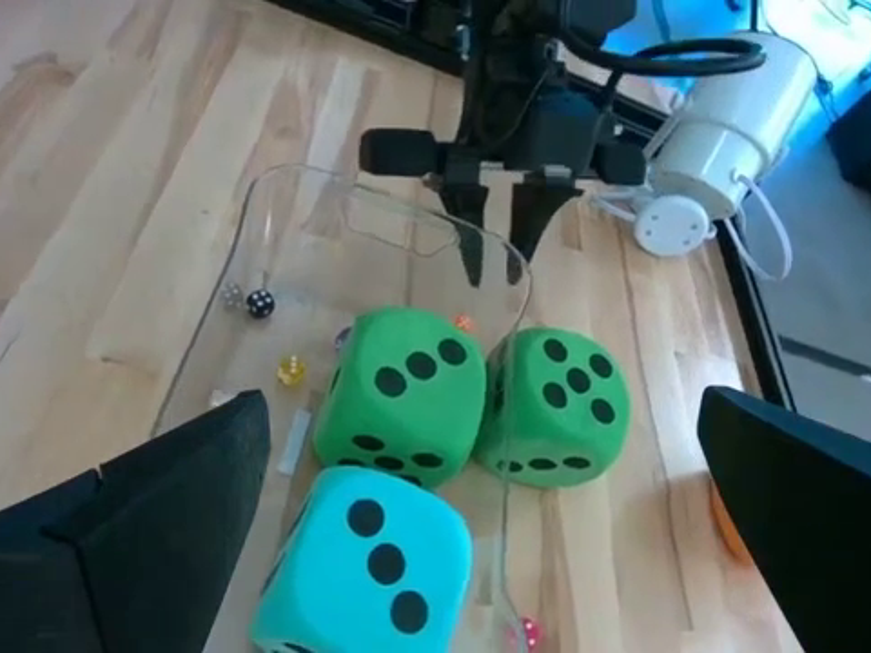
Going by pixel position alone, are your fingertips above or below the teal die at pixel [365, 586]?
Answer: In the photo, the fingertips are above the teal die at pixel [365, 586].
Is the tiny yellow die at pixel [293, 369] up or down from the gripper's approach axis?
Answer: Go down.
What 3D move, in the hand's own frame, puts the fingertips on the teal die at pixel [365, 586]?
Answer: The gripper should go 4 centimetres left, 13 centimetres down and 10 centimetres forward.
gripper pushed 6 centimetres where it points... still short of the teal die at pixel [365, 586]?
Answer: Yes
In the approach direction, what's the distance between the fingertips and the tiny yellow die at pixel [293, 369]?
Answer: Roughly 25 centimetres.
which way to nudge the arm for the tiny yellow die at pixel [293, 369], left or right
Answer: Pretty sure it's left.
